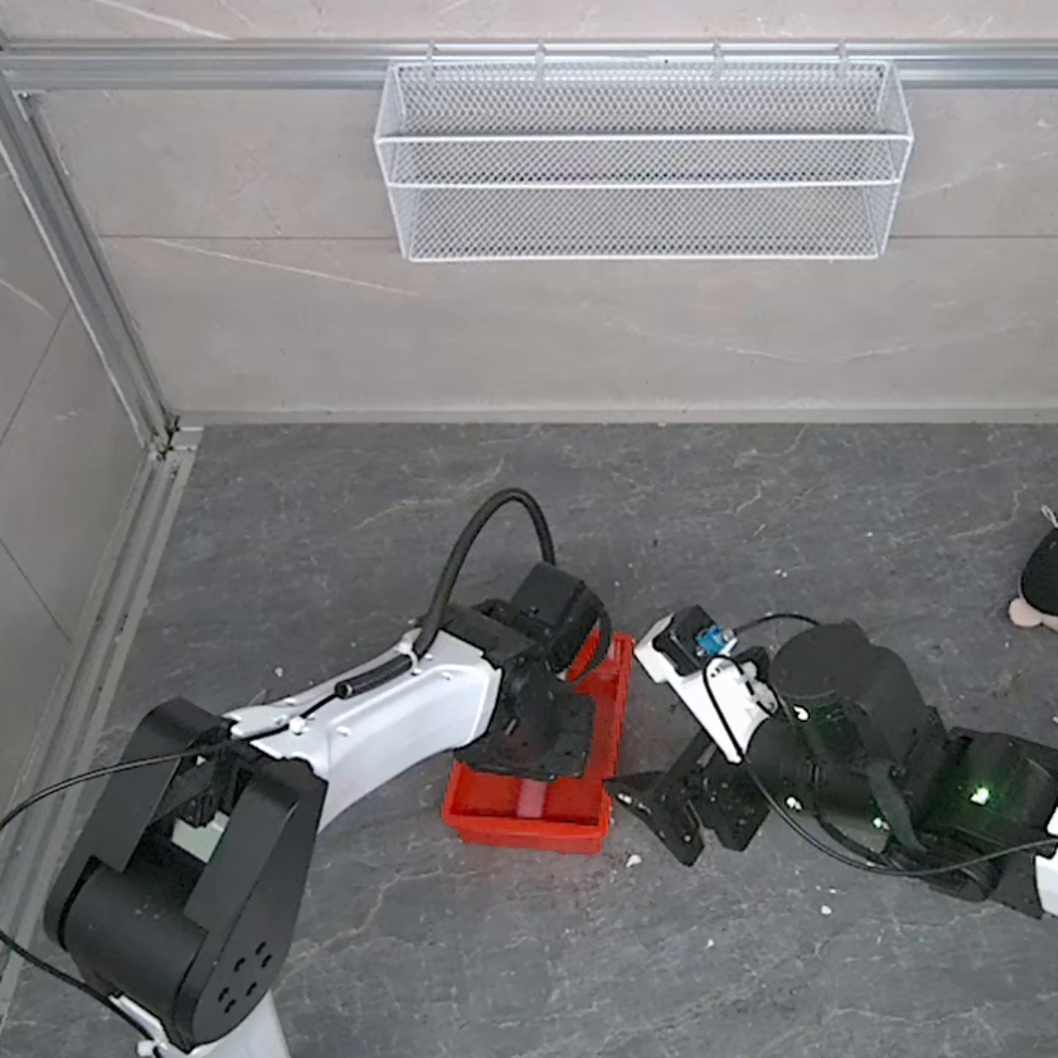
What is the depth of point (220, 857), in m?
0.47
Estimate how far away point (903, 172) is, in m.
0.89
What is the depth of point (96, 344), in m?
1.15
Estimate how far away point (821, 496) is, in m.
1.17
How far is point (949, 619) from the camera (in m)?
1.06
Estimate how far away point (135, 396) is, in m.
1.23
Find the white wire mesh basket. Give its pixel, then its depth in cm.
(825, 178), 90.0 cm
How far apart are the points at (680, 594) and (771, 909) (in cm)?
32.1
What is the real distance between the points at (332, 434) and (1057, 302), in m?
0.81
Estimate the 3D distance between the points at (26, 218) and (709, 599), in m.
0.74
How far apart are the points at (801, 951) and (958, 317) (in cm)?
66.9
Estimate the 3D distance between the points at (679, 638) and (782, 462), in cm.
59.3
